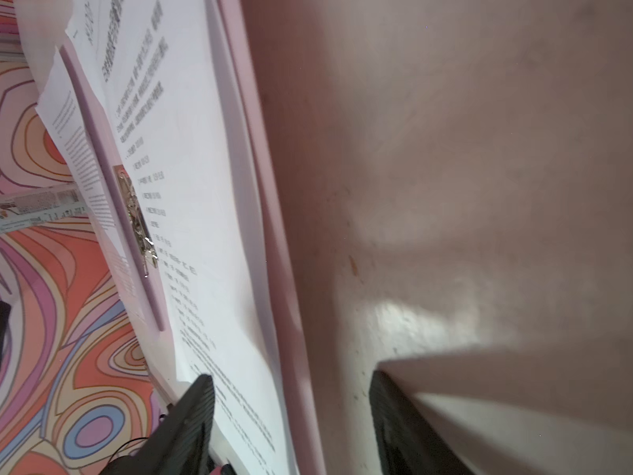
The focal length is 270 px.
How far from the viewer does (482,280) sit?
65mm

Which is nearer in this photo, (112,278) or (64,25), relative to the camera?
(64,25)

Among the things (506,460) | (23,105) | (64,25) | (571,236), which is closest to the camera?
(571,236)

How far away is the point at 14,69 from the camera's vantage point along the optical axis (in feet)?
1.643

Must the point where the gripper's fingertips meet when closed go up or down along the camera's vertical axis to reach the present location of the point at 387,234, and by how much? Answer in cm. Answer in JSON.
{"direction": "up", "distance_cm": 5.1}

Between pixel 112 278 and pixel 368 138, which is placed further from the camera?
pixel 112 278

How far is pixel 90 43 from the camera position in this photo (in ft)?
0.510

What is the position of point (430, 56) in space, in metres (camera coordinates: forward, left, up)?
(0.056, -0.023, 0.034)

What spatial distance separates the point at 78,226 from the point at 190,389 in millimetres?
721

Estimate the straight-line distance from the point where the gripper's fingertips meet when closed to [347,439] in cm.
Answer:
5.0

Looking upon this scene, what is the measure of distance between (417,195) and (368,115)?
0.022 metres

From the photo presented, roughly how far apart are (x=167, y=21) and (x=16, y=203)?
53.8 centimetres

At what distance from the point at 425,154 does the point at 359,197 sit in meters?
0.020

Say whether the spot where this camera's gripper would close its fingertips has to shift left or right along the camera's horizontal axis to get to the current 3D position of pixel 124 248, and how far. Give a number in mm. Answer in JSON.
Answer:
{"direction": "left", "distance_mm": 236}

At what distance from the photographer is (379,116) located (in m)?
0.066

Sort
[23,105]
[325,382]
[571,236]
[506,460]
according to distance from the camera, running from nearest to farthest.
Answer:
[571,236]
[506,460]
[325,382]
[23,105]

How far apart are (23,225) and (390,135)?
0.617 metres

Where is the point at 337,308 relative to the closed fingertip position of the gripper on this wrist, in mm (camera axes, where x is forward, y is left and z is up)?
(6, -18, 26)

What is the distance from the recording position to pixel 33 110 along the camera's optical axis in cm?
52.0

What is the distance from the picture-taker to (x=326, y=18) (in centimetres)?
6.5

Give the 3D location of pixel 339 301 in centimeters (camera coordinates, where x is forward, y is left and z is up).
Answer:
(9.7, -0.8, -2.1)

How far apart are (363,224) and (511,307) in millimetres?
38

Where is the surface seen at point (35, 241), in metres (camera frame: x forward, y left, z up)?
(0.518, 0.615, -0.007)

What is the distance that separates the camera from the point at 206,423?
8.2cm

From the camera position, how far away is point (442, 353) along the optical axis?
7.7cm

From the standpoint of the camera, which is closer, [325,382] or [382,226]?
[382,226]

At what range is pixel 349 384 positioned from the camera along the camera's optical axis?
10.8cm
